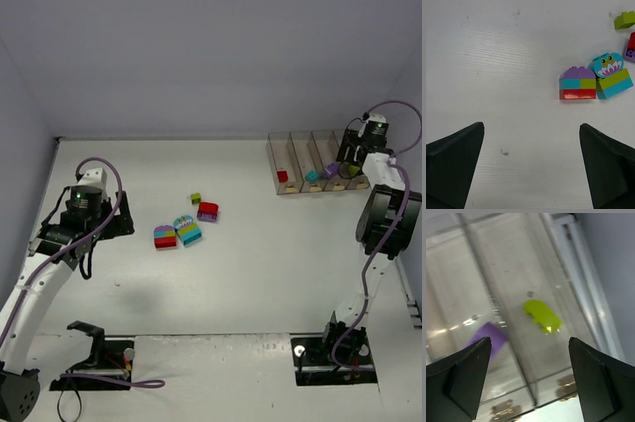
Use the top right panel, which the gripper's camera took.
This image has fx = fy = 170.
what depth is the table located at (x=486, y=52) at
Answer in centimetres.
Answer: 32.3cm from the camera.
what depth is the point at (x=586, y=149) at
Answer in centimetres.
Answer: 12.5cm from the camera.
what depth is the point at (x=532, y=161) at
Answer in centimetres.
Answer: 33.7cm from the camera.
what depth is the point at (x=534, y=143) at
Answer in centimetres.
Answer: 33.6cm from the camera.
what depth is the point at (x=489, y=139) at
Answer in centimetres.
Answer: 32.8cm from the camera.
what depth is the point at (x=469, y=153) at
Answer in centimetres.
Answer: 11.9cm from the camera.
